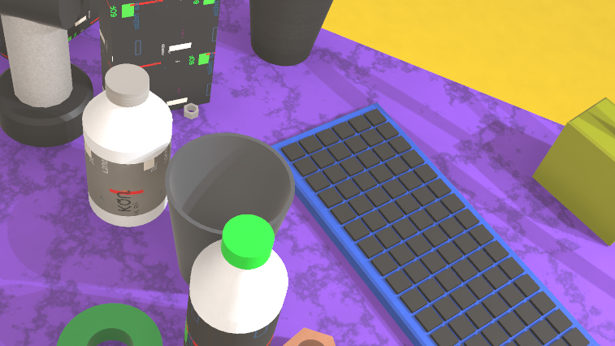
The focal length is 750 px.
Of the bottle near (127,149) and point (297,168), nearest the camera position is the bottle near (127,149).
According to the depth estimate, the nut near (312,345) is 55.8cm from the camera.
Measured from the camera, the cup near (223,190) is 58.4cm away.
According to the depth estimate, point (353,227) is 62.4cm from the camera.
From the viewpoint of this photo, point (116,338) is 54.3cm away.
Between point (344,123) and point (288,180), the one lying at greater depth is point (344,123).
